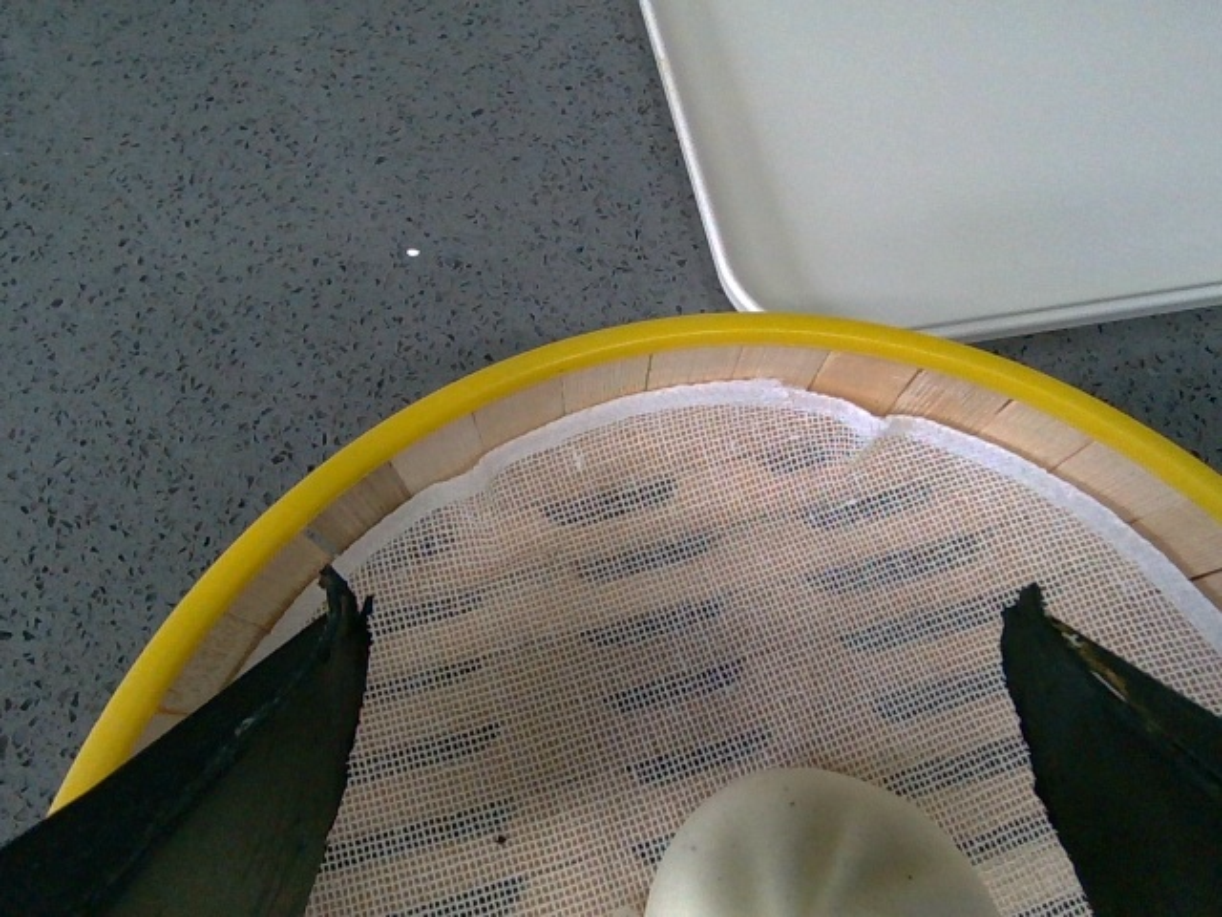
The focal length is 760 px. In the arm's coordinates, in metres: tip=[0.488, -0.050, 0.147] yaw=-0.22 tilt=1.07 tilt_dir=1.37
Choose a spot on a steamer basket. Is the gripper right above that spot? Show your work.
Steamer basket: pixel (1159, 491)
Where the gripper would land: (658, 724)
Offset right in the picture ~ 0.092 m
Offset up in the picture ~ 0.035 m
Picture right, in the arm's axes = (cos(yaw), sin(yaw)) = (cos(-0.22), sin(-0.22)) = (0.976, -0.218)
Picture up, in the arm's axes = (-sin(yaw), cos(yaw)) = (0.218, 0.976)
Move = offset right * picture right + offset up * picture up = 0.092 * (0.976, -0.218) + 0.035 * (0.218, 0.976) = (0.097, 0.014) m
New position = tip + move = (0.488, -0.050) + (0.097, 0.014) = (0.585, -0.036) m
Length of the move = sqrt(0.097**2 + 0.014**2) = 0.098 m
Lined up (within 0.02 m)? 0.098 >= 0.02, so no
